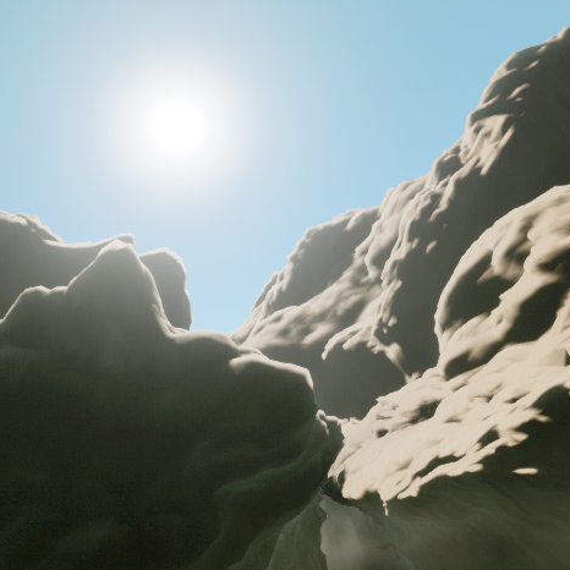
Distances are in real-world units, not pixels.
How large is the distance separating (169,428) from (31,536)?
2.99 meters

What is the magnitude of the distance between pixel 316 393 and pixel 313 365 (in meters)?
5.55

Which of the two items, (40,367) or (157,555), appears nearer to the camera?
(157,555)

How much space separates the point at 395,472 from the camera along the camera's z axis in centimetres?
2185

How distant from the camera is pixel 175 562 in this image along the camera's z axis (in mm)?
7721

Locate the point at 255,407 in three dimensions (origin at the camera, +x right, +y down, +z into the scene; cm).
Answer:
(-65, 267, 829)

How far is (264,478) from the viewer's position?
32.5 feet

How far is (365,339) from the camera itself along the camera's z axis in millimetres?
56491

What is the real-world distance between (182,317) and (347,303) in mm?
36531

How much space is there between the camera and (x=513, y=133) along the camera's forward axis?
4281 cm

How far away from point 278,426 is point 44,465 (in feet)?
15.8

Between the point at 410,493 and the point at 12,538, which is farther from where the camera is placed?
the point at 410,493

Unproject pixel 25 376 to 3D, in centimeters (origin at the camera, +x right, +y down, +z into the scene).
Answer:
(-560, 199, 830)

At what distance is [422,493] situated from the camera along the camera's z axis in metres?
15.2

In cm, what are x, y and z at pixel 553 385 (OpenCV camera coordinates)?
(881, 336, 1276)

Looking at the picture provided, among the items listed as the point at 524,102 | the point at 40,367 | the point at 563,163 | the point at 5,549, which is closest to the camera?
the point at 5,549

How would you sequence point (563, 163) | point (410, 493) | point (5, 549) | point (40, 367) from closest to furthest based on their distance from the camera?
point (5, 549) < point (40, 367) < point (410, 493) < point (563, 163)

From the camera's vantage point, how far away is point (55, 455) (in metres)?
7.62

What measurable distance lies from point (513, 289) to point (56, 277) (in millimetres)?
40836

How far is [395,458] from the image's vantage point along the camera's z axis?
22477 millimetres

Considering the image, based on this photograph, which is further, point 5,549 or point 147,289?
point 147,289

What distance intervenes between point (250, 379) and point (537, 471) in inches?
404

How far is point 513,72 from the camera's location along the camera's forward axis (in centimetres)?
5082
